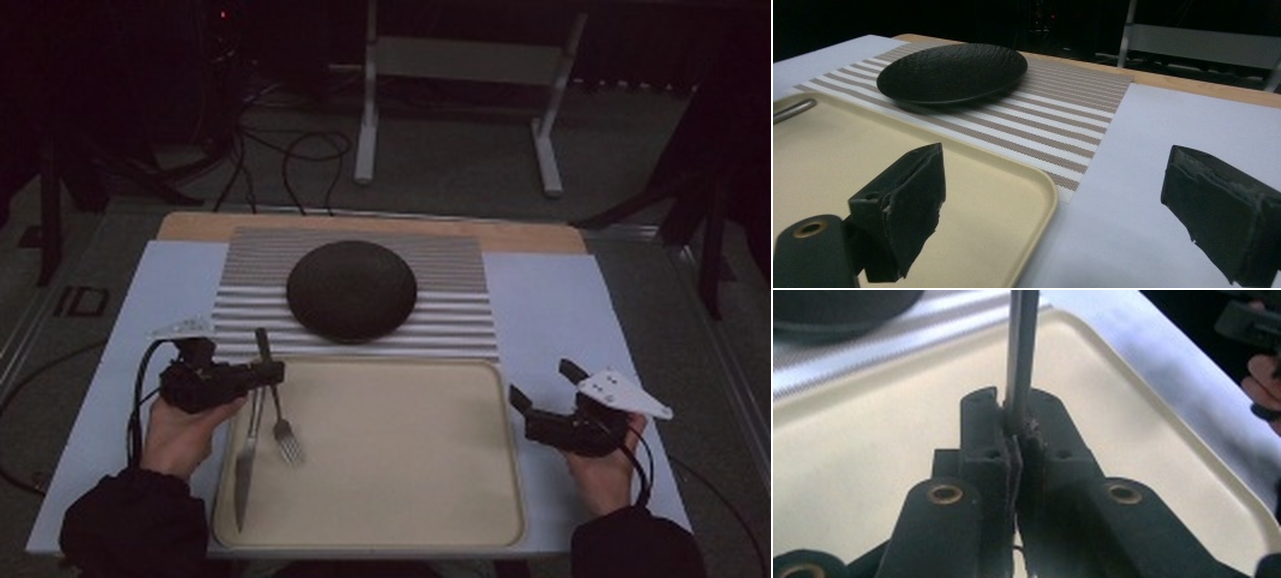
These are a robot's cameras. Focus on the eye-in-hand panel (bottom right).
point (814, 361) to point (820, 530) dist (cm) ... 9.6
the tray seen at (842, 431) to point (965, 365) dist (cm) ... 10.8
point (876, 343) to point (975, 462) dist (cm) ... 20.3
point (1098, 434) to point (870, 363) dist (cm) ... 17.4
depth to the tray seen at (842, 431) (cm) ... 20.2
